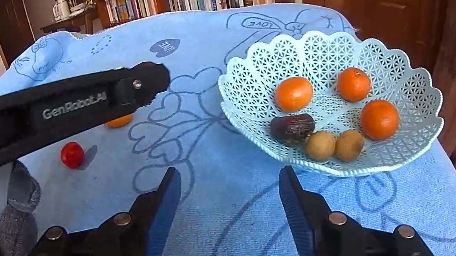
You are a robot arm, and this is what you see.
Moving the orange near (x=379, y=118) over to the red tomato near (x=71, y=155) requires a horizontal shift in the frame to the left.
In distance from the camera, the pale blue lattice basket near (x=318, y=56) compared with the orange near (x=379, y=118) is farther.
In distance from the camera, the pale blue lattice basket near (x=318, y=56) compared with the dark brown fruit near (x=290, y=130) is farther.
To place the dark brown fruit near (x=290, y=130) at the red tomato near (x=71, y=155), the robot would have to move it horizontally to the left in the image.
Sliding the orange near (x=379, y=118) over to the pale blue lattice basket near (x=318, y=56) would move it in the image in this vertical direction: up.
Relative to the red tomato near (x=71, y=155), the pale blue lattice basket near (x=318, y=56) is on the right in the image.
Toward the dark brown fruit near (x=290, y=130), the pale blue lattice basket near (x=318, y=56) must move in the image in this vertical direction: down.
